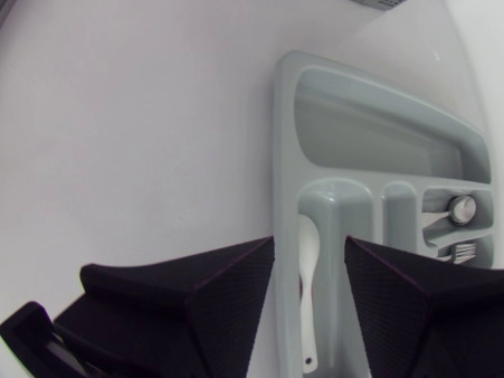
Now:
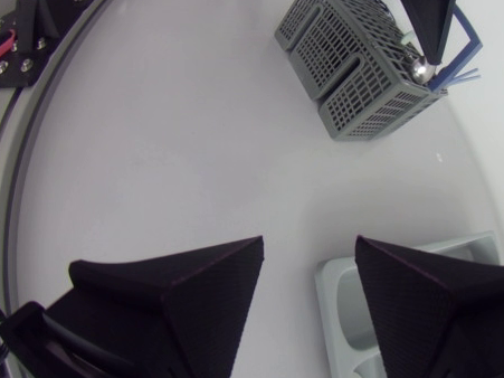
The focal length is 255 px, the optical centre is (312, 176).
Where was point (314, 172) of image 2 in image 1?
[296, 4]
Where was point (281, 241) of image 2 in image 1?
[246, 43]
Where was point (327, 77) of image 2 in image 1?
out of view
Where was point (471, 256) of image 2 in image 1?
[459, 156]
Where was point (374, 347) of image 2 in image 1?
[336, 170]
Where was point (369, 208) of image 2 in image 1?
[350, 53]
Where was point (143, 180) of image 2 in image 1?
out of view
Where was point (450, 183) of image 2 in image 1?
[445, 83]
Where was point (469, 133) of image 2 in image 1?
[472, 57]
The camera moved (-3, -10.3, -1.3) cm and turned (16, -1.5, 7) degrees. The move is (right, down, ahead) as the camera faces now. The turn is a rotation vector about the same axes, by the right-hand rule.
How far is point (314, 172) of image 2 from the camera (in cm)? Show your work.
In image 1: (296, 4)
Lens distortion: too large to triangulate
Depth ~ 27.3 cm
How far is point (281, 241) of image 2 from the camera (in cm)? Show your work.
In image 1: (246, 43)
Lens distortion: too large to triangulate
Depth ~ 21.6 cm
